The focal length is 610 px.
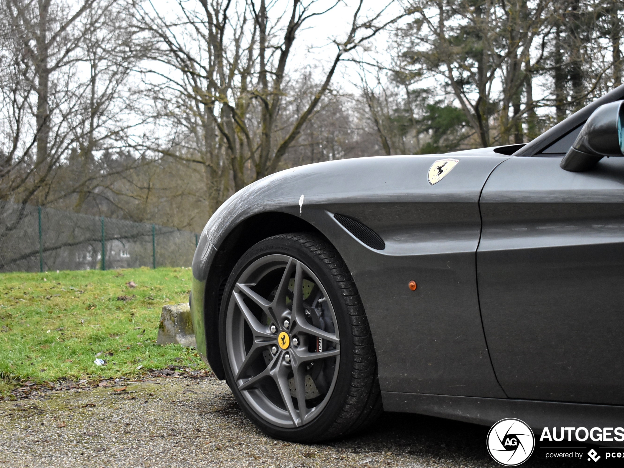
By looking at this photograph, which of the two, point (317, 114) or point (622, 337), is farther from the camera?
point (317, 114)

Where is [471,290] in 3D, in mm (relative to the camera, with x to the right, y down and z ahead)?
(515, 181, 1957)

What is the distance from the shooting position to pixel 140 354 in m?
4.71

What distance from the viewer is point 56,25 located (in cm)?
1440

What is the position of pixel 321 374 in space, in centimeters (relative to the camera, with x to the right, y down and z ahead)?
(4, 57, 244)

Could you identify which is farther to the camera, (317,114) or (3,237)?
(317,114)

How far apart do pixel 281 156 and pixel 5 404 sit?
17.8 meters

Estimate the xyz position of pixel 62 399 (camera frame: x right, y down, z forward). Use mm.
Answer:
(-1320, 877, 3213)

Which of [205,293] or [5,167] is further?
[5,167]

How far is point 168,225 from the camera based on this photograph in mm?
26230

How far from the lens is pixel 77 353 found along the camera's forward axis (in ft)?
15.8

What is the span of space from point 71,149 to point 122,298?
437 inches

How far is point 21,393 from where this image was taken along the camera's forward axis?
137 inches

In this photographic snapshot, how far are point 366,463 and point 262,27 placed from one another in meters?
17.9

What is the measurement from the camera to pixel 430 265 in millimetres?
2052

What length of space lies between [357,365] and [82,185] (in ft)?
64.7

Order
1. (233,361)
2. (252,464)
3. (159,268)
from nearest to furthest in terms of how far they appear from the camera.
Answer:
(252,464)
(233,361)
(159,268)

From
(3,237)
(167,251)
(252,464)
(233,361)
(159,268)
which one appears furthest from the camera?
(167,251)

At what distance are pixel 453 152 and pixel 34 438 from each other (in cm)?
207

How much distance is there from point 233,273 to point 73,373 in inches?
76.5

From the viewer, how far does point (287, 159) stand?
3375 centimetres

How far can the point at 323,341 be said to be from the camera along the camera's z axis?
237 cm

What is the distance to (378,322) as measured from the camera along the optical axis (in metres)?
2.18
